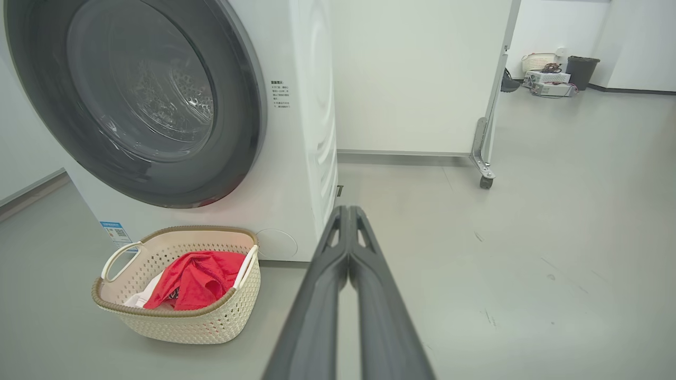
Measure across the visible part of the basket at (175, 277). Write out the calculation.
Physical size ≈ 26.7 cm
Edges: (175, 226), (175, 342)
Size in pixels = 342 − 226 = 116 px
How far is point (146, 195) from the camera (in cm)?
57.4
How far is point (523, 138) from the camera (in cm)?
141.1
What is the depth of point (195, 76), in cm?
47.7
